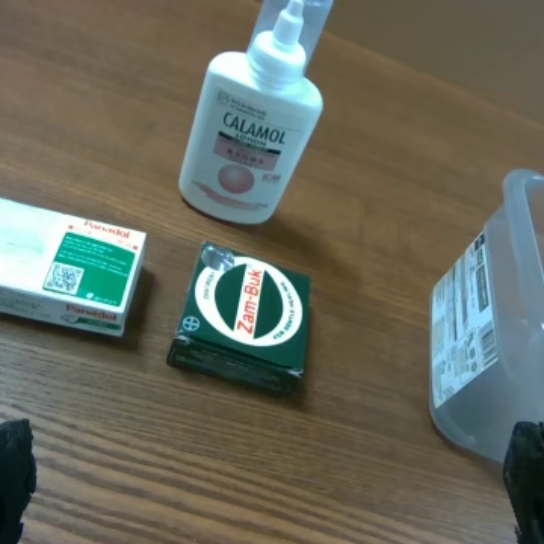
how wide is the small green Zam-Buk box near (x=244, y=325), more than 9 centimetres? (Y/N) N
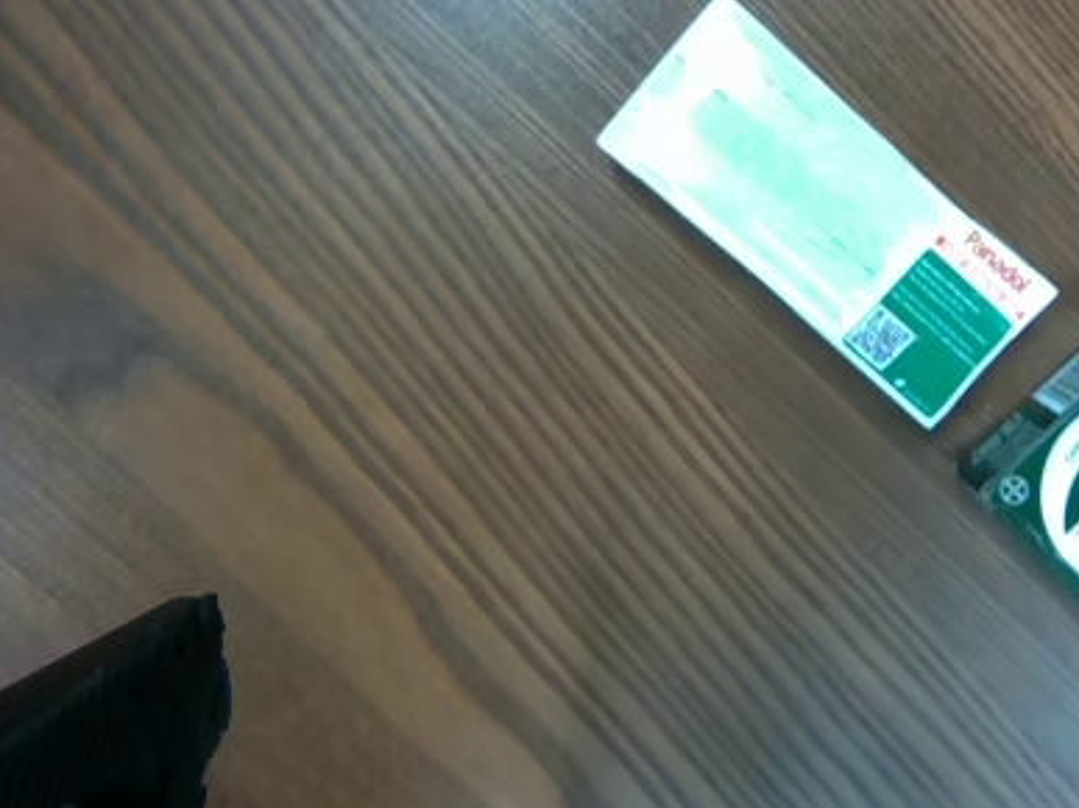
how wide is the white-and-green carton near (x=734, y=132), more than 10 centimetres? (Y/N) N
